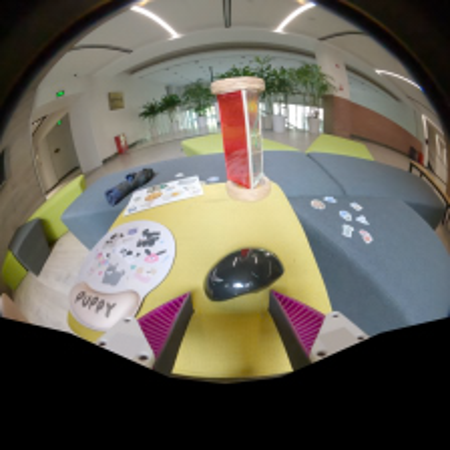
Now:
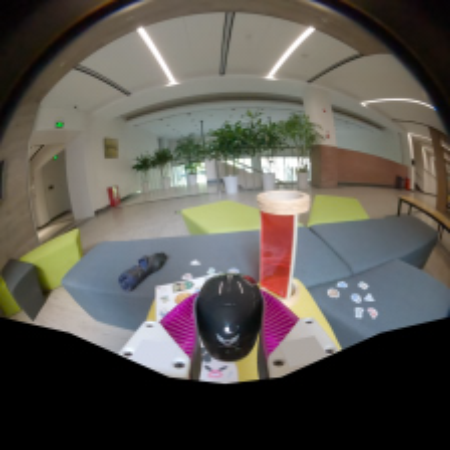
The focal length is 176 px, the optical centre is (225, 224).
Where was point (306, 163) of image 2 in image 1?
[318, 111]
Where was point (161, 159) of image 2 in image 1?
[169, 104]
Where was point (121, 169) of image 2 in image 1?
[128, 118]
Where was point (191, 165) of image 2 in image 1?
[200, 108]
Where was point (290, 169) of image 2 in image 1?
[302, 117]
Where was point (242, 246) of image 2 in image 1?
hidden
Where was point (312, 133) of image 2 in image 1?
[324, 83]
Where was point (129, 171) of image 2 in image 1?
[136, 119]
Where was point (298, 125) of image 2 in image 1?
[310, 74]
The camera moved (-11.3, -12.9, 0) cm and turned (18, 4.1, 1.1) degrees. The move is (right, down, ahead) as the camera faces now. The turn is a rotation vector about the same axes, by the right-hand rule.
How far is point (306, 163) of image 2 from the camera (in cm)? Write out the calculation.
Match in image 1: (318, 111)
Lens distortion: too large to triangulate
Depth ≈ 431.7 cm
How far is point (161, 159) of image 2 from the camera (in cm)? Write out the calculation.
Match in image 1: (169, 104)
Lens distortion: too large to triangulate
Depth ≈ 568.8 cm
